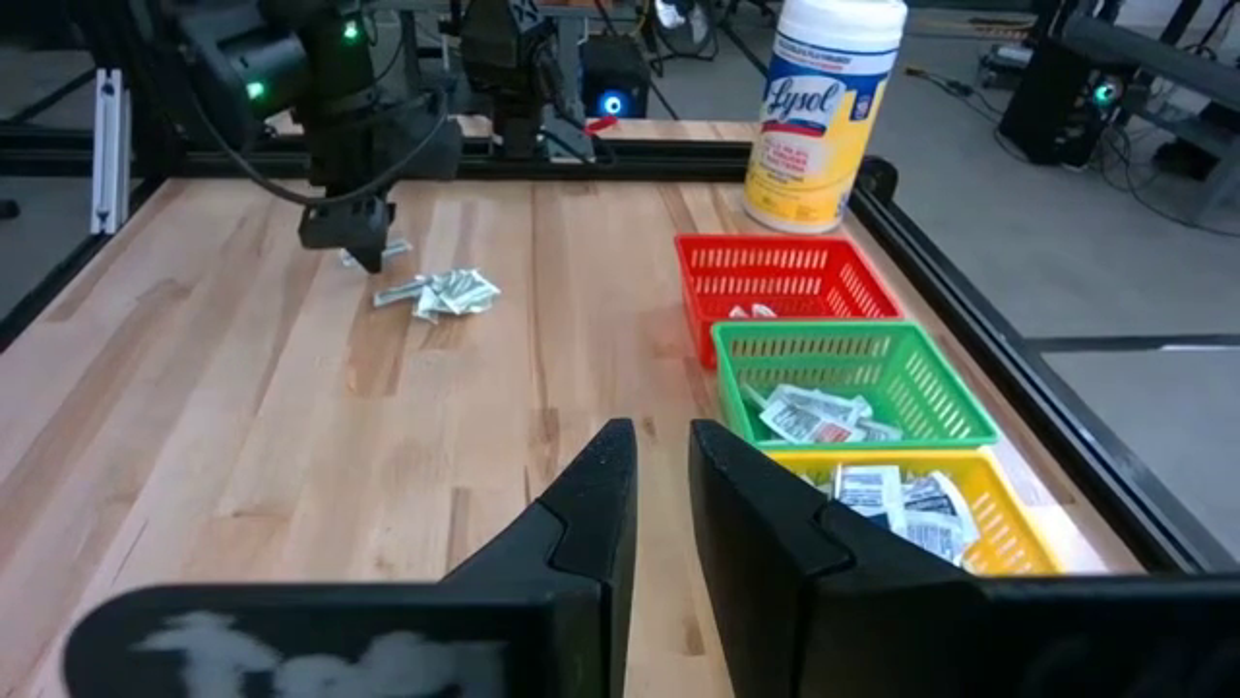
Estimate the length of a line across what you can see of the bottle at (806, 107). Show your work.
Actual span: about 10.3 cm
Edge pixels: (763, 98), (873, 123)
Span in the image = sqrt((873 - 763)^2 + (123 - 98)^2) = 113 px
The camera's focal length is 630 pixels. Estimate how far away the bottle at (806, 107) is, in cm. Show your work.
Distance = focal length * actual span / span in the image = 630 * 10.3 / 113 = 57.4 cm
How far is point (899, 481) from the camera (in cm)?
33.6
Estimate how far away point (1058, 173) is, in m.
3.166
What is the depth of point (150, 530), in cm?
34.2
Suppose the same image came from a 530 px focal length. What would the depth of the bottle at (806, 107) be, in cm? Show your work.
Distance = focal length * actual span / span in the image = 530 * 10.3 / 113 = 48.3 cm
